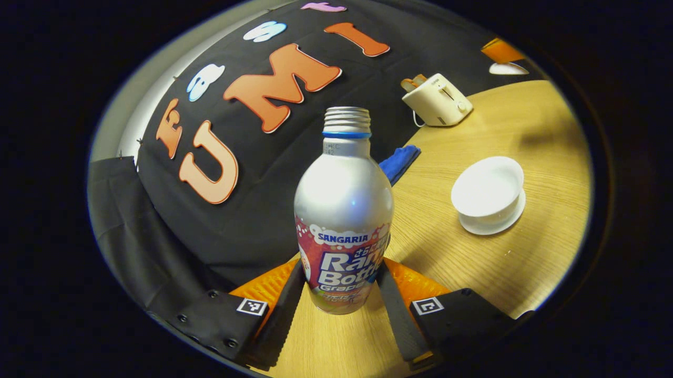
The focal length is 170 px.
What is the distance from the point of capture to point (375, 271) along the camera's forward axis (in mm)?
107

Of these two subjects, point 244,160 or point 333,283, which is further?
point 244,160

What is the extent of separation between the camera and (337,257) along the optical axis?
84 millimetres

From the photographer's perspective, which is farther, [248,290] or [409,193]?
[409,193]

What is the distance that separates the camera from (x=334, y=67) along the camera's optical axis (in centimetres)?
42.3

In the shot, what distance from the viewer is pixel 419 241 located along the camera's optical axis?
0.604 ft

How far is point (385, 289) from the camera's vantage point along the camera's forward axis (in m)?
0.094

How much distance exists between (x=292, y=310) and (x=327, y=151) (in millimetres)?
114

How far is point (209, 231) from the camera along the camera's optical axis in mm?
503

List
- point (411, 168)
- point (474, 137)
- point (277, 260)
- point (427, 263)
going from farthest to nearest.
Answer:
point (277, 260) → point (411, 168) → point (474, 137) → point (427, 263)

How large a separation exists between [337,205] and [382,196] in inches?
0.95

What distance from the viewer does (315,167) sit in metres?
0.089

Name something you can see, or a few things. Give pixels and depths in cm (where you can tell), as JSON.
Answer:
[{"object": "cream toaster", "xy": [436, 100], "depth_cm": 31.0}, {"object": "folded blue towel", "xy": [398, 161], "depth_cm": 40.2}, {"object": "open white teacup", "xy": [489, 189]}, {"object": "water bottle", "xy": [344, 210]}]

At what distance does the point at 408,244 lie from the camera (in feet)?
0.642

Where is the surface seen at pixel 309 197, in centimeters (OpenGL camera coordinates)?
(-1.4, -0.3, -8.3)

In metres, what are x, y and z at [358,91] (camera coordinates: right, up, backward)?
(0.074, 0.380, -0.465)

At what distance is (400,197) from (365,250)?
25.6cm

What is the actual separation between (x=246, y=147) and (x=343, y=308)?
534 mm
